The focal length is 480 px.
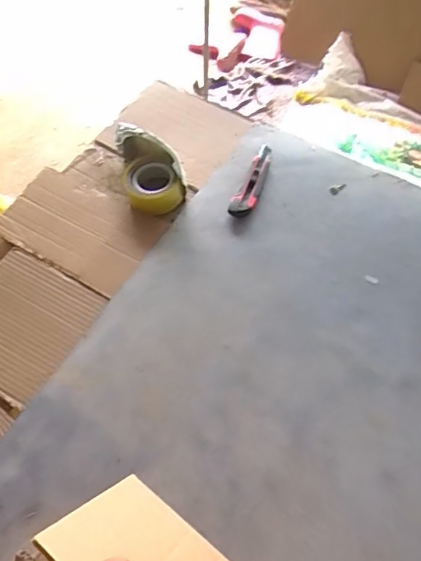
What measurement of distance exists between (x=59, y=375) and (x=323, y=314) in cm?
39.2

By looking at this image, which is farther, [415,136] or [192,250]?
[415,136]

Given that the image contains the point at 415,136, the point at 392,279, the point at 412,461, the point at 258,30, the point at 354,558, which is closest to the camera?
the point at 354,558

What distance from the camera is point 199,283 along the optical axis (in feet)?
2.389

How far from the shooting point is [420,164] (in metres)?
1.804

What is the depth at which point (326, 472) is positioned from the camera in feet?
1.940

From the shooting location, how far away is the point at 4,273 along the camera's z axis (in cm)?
74.4

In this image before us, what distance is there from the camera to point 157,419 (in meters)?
0.629

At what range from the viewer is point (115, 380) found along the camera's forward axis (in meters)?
0.653

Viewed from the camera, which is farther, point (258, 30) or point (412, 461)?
point (258, 30)

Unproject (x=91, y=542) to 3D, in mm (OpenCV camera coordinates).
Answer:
(-111, 245, 432)

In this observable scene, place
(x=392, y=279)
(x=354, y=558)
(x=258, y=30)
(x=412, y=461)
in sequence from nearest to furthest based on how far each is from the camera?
1. (x=354, y=558)
2. (x=412, y=461)
3. (x=392, y=279)
4. (x=258, y=30)

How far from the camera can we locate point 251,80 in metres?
1.978

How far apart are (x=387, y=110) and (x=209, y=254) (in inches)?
58.14

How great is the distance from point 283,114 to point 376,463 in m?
1.616

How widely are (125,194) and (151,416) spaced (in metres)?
0.390

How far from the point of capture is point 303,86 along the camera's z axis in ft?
6.378

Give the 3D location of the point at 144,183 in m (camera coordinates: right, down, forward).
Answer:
(-0.112, -0.165, 0.819)

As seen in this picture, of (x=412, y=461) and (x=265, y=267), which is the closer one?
(x=412, y=461)

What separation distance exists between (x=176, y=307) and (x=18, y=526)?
346 mm

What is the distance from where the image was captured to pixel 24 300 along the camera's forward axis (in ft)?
2.373

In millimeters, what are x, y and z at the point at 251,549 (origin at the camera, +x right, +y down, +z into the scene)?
(49, 319, 550)

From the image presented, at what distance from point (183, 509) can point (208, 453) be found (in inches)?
2.94
